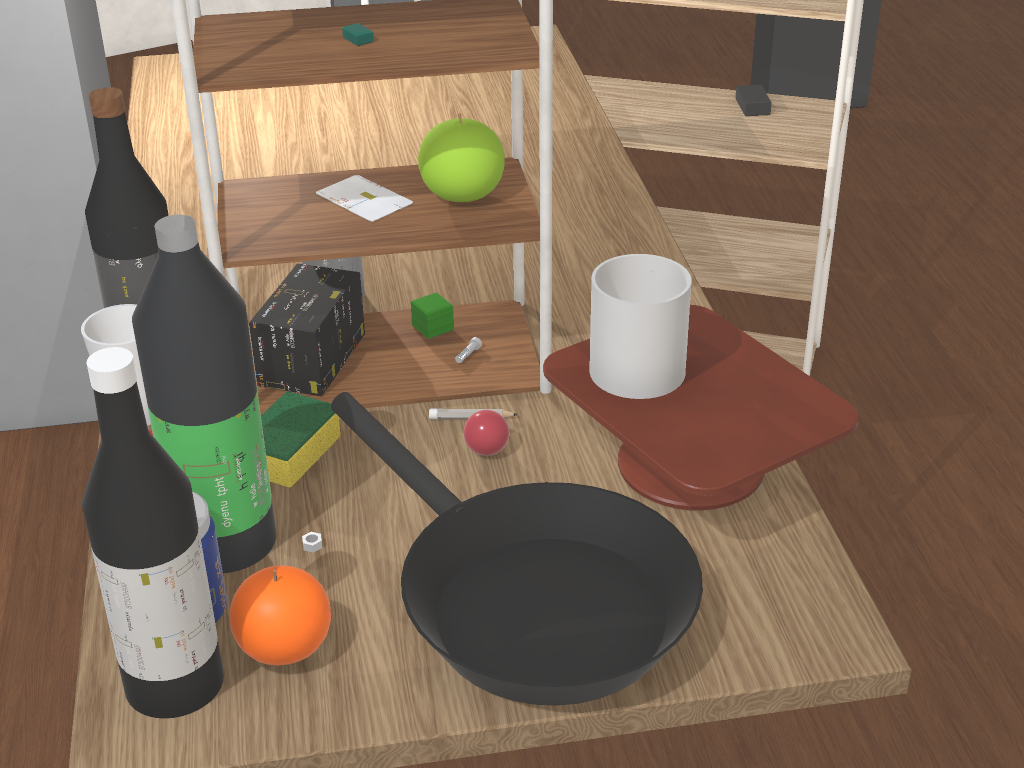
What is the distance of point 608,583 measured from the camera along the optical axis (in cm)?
122.6

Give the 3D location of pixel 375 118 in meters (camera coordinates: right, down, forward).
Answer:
(-0.185, -0.360, 2.001)

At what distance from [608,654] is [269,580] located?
0.888 feet

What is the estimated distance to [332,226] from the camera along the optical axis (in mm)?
1385

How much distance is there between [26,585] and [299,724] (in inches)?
57.01

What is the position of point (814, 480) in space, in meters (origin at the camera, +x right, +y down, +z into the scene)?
(0.535, 0.171, 2.609)

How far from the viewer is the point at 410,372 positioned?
148.5cm

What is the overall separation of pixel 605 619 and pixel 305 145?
96.2cm

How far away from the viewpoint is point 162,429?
117.3 cm

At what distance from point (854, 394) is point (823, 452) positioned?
203 millimetres

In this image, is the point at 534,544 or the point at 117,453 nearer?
the point at 117,453

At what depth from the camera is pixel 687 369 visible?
1.339m

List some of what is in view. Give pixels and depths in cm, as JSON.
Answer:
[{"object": "card", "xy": [364, 198], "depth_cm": 142.9}, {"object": "box", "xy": [307, 329], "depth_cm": 141.2}]

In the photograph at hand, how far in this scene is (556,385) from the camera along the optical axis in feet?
4.357

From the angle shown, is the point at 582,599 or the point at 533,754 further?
the point at 533,754

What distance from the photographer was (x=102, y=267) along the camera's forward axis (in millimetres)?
1402

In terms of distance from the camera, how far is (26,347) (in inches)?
104.91

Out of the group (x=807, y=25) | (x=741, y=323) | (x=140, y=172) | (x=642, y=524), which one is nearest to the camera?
(x=642, y=524)
